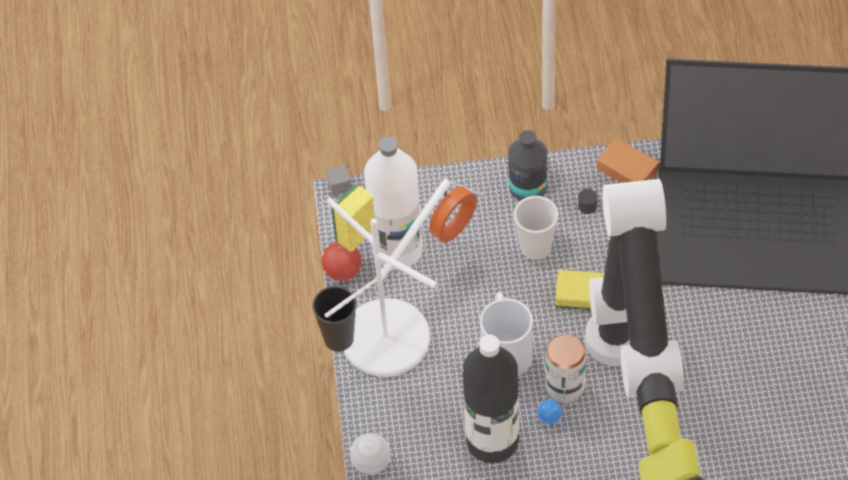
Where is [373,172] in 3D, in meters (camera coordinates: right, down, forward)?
(-0.084, -0.112, 3.805)

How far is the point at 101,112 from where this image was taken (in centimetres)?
536.9

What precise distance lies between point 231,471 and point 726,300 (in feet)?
4.397

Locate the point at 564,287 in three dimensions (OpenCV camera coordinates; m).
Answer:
(0.241, 0.082, 3.931)

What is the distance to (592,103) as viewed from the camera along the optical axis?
17.471ft

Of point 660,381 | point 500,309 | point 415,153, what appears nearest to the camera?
point 660,381

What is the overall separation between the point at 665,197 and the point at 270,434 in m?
1.220

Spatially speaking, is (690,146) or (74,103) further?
(74,103)

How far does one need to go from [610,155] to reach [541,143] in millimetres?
155

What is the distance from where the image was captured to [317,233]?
5.154 meters

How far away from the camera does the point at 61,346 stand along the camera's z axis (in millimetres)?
5016

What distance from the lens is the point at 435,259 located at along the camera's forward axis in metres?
4.009

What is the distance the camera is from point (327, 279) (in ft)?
13.106

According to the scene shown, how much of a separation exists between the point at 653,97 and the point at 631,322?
6.468ft

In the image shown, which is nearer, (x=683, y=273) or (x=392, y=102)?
(x=683, y=273)

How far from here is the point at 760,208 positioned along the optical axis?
4025 millimetres

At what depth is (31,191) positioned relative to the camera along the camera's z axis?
5251 mm
